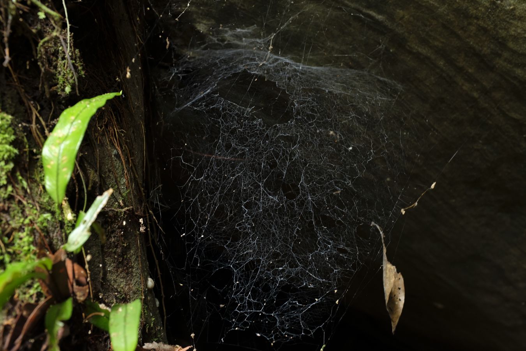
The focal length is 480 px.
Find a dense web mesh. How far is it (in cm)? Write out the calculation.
Location: (274, 181)
Endpoints: (272, 37), (272, 342)
Size in pixels = 342 − 37 = 305 px
Actual size ≈ 20.2 cm
Distance from the camera = focal length × actual size / size in pixels = 480 × 20.2 / 305 = 31.8 cm
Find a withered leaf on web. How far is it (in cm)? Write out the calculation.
Location: (392, 286)
Endpoints: (377, 224), (394, 332)
Size in pixels = √((394 − 377)² + (332 − 224)²) = 109 px
Actual size ≈ 6.7 cm
Distance from the camera = focal length × actual size / size in pixels = 480 × 6.7 / 109 = 29.5 cm
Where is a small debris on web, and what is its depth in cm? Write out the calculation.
Location: (418, 199)
Endpoints: (402, 213), (436, 182)
Size in pixels = √((436 − 402)² + (213 − 182)²) = 46 px
Actual size ≈ 3.0 cm
Distance from the camera = focal length × actual size / size in pixels = 480 × 3.0 / 46 = 31.3 cm
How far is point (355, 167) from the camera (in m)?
0.32
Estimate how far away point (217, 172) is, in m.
0.31
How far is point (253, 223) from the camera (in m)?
0.31
